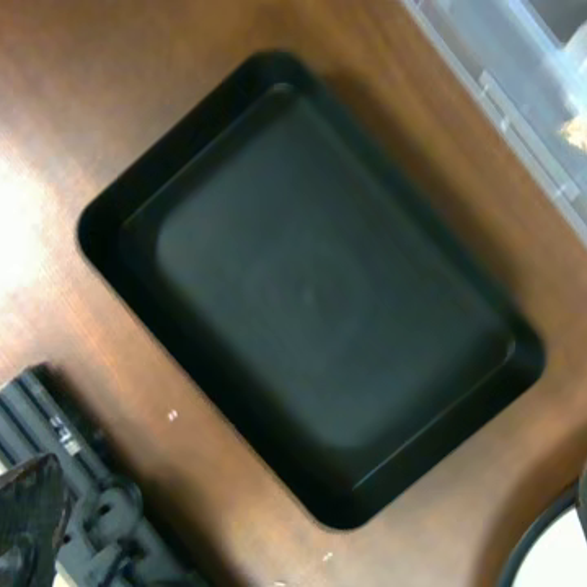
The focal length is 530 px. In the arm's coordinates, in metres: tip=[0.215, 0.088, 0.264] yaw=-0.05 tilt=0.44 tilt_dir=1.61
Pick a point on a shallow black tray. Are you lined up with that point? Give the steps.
Shallow black tray: at (269, 245)
Going straight down, the gripper lands at: (343, 336)
Gap right in the image: about -0.052 m
Gap up in the image: about 0.062 m
Image right, in the arm's axes = (cos(yaw), sin(yaw)) = (cos(-0.05), sin(-0.05)) = (0.999, -0.050)
Image up, in the arm's axes = (-sin(yaw), cos(yaw)) = (0.050, 0.999)
Move = gap right * image right + gap up * image up = -0.052 * (0.999, -0.050) + 0.062 * (0.050, 0.999) = (-0.049, 0.065) m
New position = tip + move = (0.215, 0.088) + (-0.049, 0.065) = (0.166, 0.153) m
Length of the move = sqrt((-0.049)^2 + 0.065^2) = 0.081 m
Lined up (within 0.02 m)? 0.081 >= 0.02, so no
